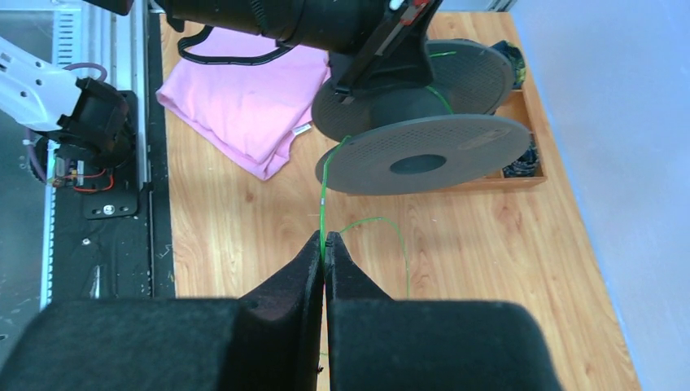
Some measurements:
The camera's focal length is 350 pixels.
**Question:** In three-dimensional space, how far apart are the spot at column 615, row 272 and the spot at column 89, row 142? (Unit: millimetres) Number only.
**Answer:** 817

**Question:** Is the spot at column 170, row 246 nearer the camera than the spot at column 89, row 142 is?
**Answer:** no

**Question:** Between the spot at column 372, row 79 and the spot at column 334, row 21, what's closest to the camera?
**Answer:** spot at column 334, row 21

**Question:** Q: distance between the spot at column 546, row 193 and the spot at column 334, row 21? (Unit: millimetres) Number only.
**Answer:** 596

